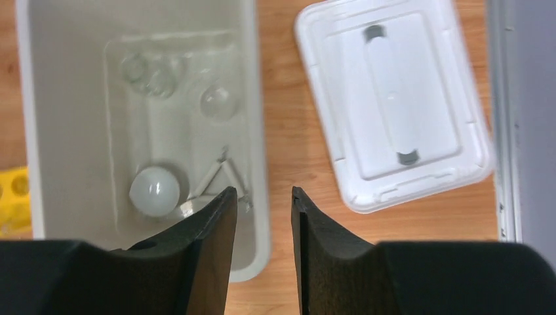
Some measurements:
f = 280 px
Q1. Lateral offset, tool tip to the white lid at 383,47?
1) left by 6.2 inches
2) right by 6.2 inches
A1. 2

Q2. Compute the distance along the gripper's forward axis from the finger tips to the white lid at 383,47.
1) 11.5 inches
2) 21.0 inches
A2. 1

